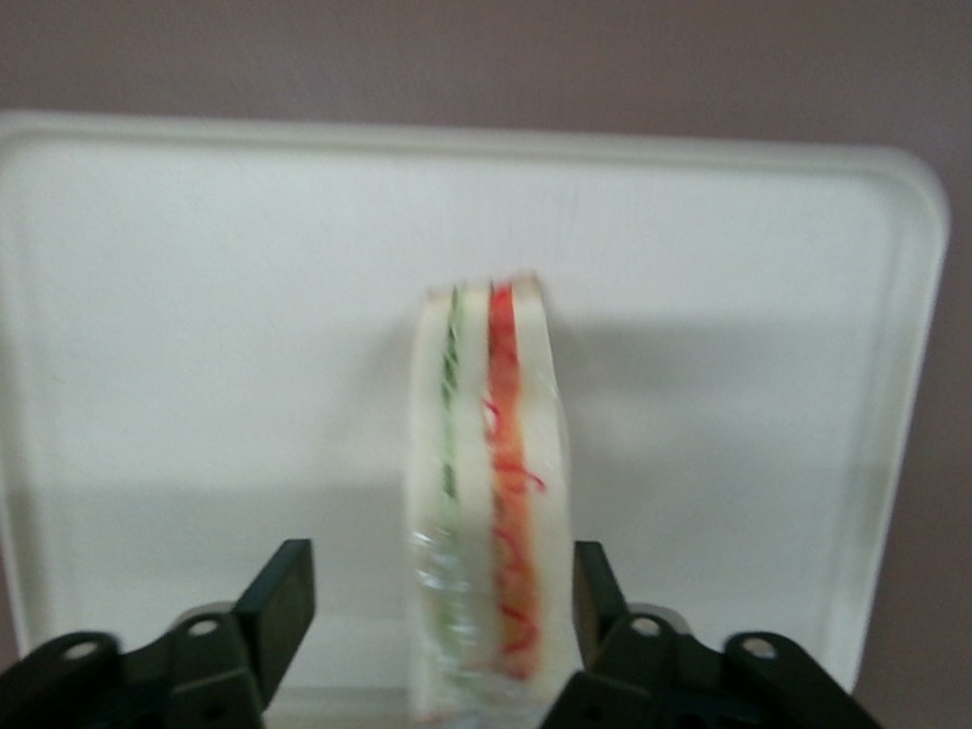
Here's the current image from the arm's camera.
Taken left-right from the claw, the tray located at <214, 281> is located 97mm left.
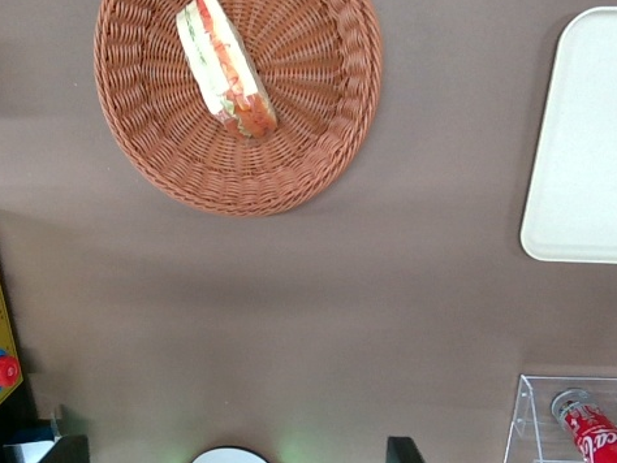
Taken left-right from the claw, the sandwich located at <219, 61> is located 42mm left.
